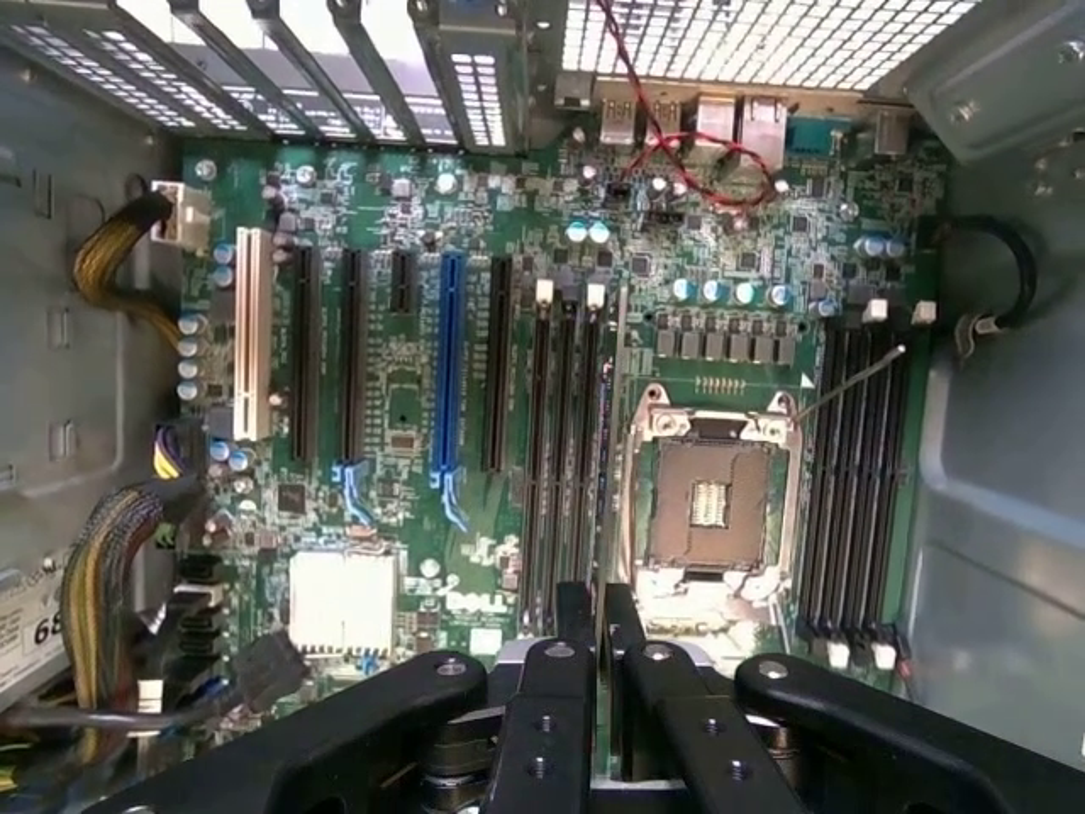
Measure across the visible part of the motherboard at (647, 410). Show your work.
Real span ≈ 31.1 cm
Edges: (202, 428), (922, 400)
Apparent span = √((922 - 202)² + (428 - 400)²) = 721 px
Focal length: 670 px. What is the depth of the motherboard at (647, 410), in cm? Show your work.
Distance from the camera = focal length × real span / apparent span = 670 × 31.1 / 721 = 28.9 cm
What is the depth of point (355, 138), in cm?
27.1
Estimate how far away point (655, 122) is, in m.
0.257
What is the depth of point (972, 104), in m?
0.208
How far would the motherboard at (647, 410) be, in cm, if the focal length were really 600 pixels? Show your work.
Distance from the camera = focal length × real span / apparent span = 600 × 31.1 / 721 = 25.9 cm
